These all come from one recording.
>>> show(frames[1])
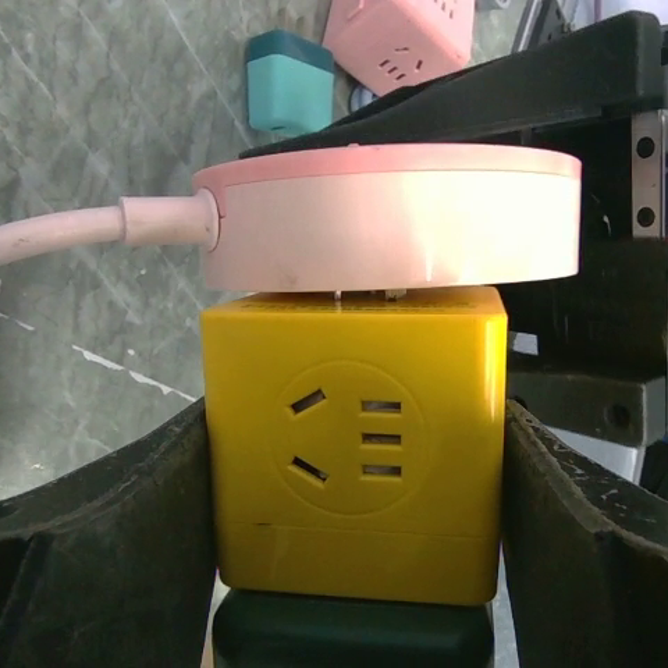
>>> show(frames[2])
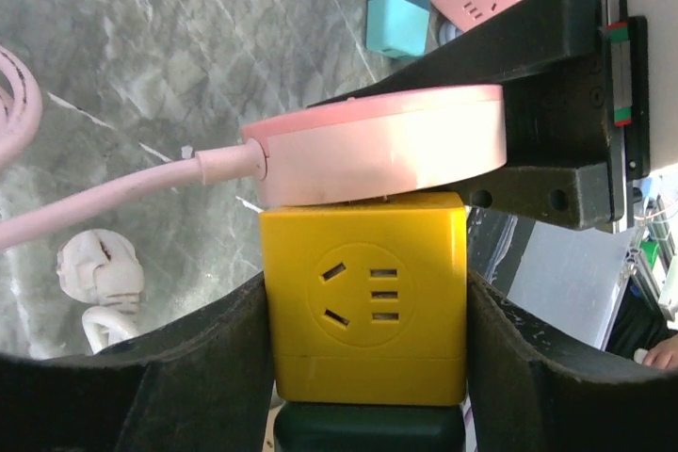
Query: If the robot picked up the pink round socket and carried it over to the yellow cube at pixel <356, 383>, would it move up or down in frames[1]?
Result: Down.
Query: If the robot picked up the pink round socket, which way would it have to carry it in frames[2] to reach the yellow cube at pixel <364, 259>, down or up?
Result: Down.
